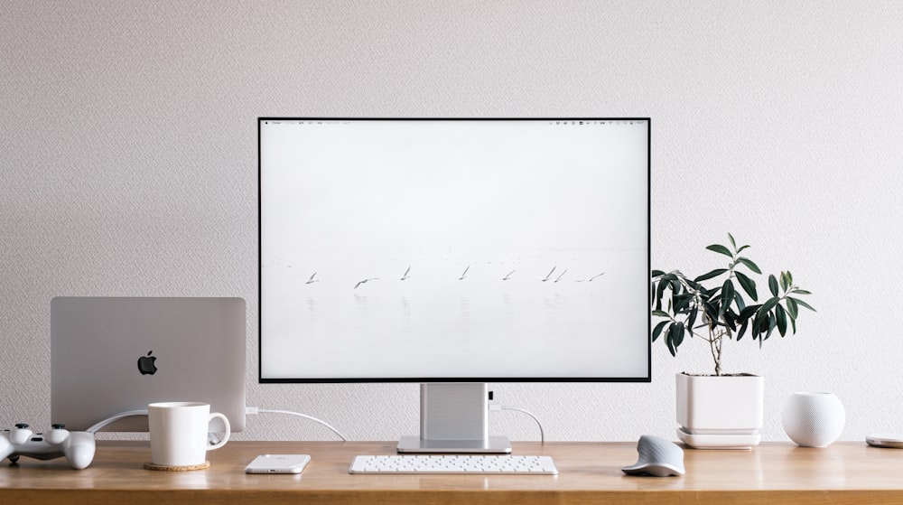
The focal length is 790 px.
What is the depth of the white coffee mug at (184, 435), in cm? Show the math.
Edge pixels: (149, 432), (231, 432)
Actual size ≈ 13.3 cm
Size in the image = 231 − 149 = 82 px
Distance = focal length × actual size ÷ size in the image = 790 × 13.3 ÷ 82 = 128.1 cm
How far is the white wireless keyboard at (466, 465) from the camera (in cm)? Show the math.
Edge pixels: (350, 463), (555, 463)
Actual size ≈ 33.0 cm
Size in the image = 555 − 350 = 205 px
Distance = focal length × actual size ÷ size in the image = 790 × 33.0 ÷ 205 = 127.2 cm
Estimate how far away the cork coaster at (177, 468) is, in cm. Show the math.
Edge pixels: (144, 468), (210, 465)
Actual size ≈ 10.6 cm
Size in the image = √((210 − 144)² + (468 − 465)²) = 66 px
Distance = focal length × actual size ÷ size in the image = 790 × 10.6 ÷ 66 = 126.9 cm
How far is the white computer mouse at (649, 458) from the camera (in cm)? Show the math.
Edge pixels: (621, 469), (685, 472)
Actual size ≈ 10.0 cm
Size in the image = √((685 − 621)² + (472 − 469)²) = 64 px
Distance = focal length × actual size ÷ size in the image = 790 × 10.0 ÷ 64 = 123.4 cm
